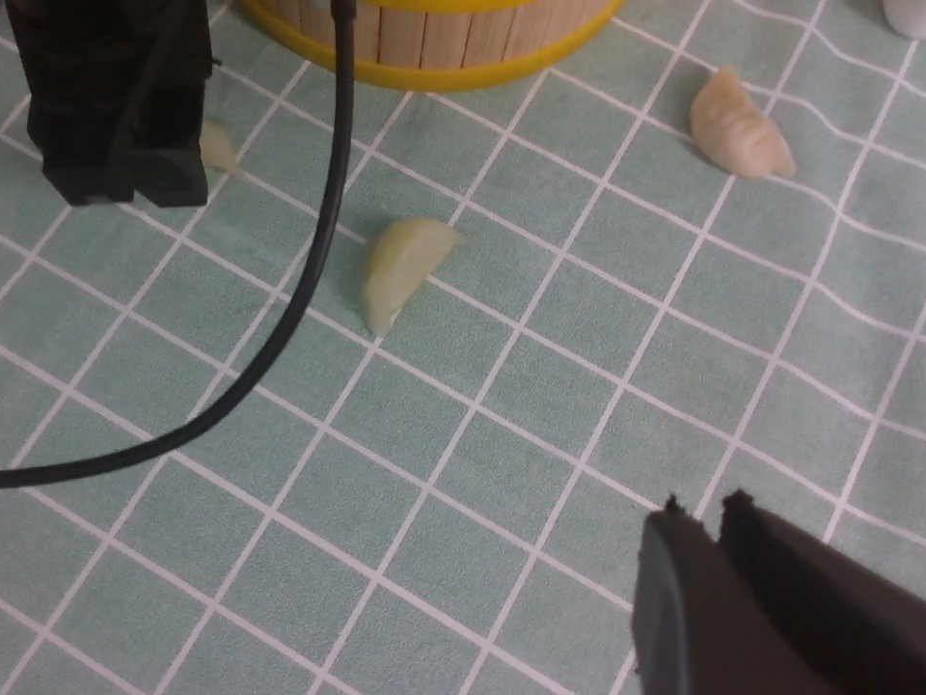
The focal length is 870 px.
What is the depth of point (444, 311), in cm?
37.2
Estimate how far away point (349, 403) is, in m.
0.359
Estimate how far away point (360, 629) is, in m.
0.331
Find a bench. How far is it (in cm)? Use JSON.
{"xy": [555, 386], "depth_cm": 36.2}
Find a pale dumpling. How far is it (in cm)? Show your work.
Pixel: (738, 135)
Endpoints: (701, 89), (766, 177)
Span in the image = √((766 - 701)² + (177 - 89)²) = 109 px
True span ≈ 4.8 cm
Depth = focal length × true span / span in the image = 870 × 4.8 / 109 = 38.3 cm
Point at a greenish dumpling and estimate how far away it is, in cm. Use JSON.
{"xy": [401, 271], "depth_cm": 35.7}
